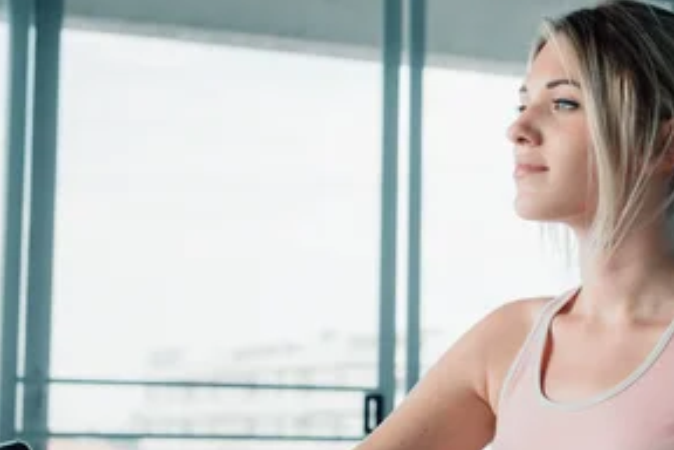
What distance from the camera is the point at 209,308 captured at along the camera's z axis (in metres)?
4.56

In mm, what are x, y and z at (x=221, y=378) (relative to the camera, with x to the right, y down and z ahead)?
(-301, 400, 4571)

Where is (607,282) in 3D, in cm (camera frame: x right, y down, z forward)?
(27, 6, 174)

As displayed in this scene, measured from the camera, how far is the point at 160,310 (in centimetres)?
452

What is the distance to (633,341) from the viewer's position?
1.67 meters

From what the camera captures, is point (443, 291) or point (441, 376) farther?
point (443, 291)

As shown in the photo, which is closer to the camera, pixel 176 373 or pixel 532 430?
pixel 532 430

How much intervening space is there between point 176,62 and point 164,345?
0.74m

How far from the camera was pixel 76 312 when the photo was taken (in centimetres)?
447

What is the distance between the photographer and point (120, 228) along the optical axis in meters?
4.52

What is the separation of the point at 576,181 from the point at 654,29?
171 mm

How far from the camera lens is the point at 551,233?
2.09 m

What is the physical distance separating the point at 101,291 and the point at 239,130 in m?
0.57

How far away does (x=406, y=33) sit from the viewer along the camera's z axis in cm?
487

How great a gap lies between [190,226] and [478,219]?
84 centimetres

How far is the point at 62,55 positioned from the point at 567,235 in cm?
267

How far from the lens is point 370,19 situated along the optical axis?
15.9 ft

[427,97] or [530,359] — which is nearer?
[530,359]

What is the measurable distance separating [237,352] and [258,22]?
891 millimetres

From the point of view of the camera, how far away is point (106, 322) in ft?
14.7

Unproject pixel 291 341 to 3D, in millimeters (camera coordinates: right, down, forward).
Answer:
(-121, 309, 4668)
